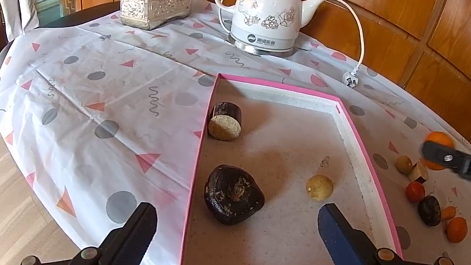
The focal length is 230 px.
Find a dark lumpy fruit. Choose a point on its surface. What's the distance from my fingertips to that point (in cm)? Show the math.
Where the fingertips would meet: pixel (236, 200), depth ≈ 13.1 cm
Dark lumpy fruit: pixel (233, 195), depth ≈ 17.8 cm
Ahead = object depth − fingertip depth = 17.8 − 13.1 = 4.7 cm
Right of the fingertips ≈ -0.2 cm
Down from the fingertips ≈ 0.8 cm
Distance = √(ahead² + right² + down²) = √(4.7² + (-0.2)² + 0.8²) = 4.8 cm
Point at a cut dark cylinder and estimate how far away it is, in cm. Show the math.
Location: (224, 121)
Edge pixels: (221, 140), (229, 102)
Size in pixels = √((229 − 221)² + (140 − 102)²) = 39 px
Real size ≈ 4.1 cm
Distance from the camera = focal length × real size ÷ size in pixels = 230 × 4.1 ÷ 39 = 24.2 cm
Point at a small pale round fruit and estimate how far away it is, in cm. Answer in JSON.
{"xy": [319, 187], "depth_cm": 20.3}
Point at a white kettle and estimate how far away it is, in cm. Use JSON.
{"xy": [269, 11], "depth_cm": 39.3}
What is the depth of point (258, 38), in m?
0.433
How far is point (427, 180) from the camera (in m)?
0.285
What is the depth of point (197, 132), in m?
0.262
